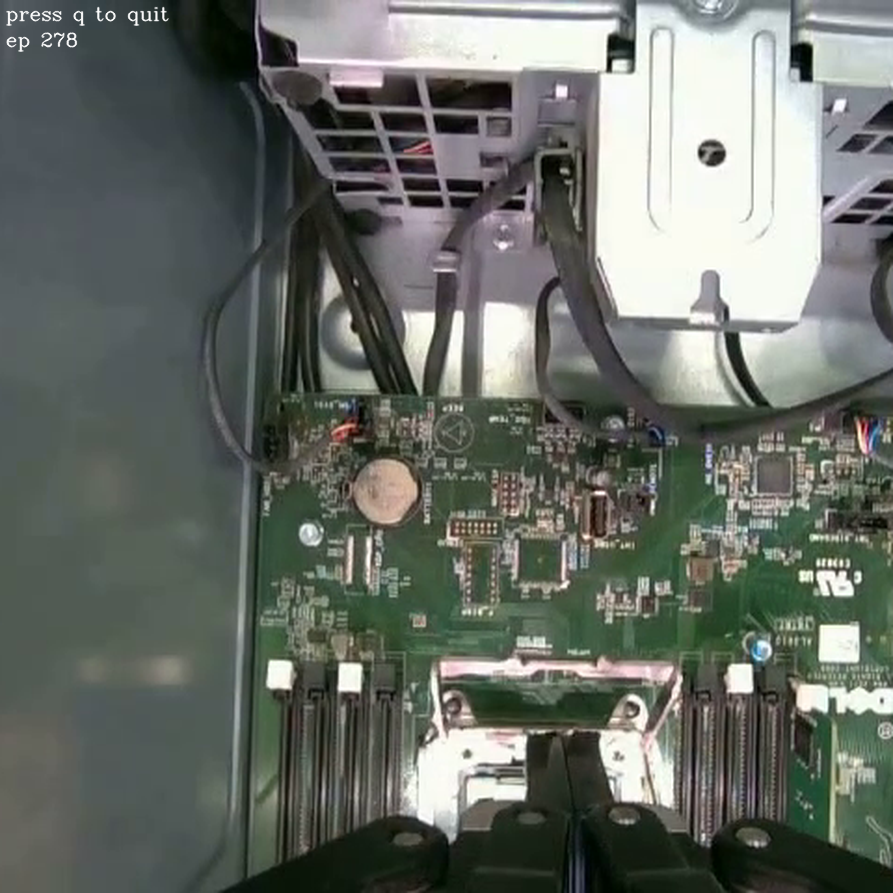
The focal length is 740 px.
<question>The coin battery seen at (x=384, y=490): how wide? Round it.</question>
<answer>around 2 centimetres</answer>
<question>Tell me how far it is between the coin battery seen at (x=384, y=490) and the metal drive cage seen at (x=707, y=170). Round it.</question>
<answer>around 13 centimetres</answer>
